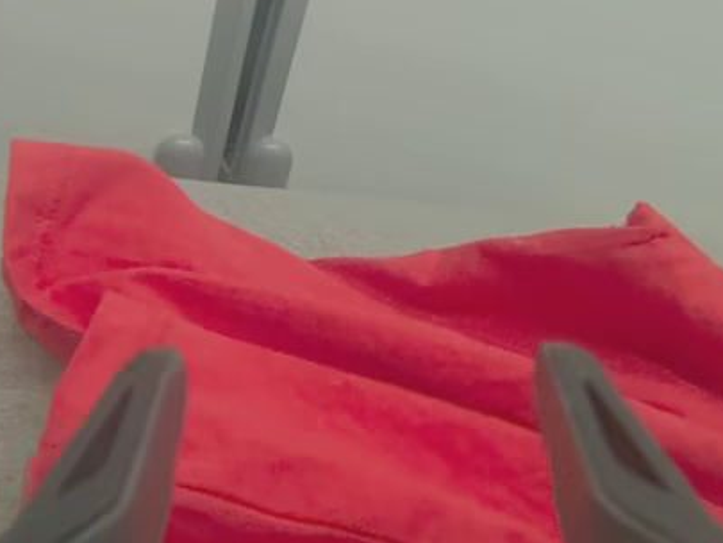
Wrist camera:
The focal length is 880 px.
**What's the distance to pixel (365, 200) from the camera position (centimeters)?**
42.9 centimeters

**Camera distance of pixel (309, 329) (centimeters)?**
24.7 centimeters

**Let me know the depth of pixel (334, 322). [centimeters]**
24.8 centimeters

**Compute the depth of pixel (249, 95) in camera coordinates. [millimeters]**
699 millimeters

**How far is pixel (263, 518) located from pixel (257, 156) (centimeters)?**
56.9 centimeters

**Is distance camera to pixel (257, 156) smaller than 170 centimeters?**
yes

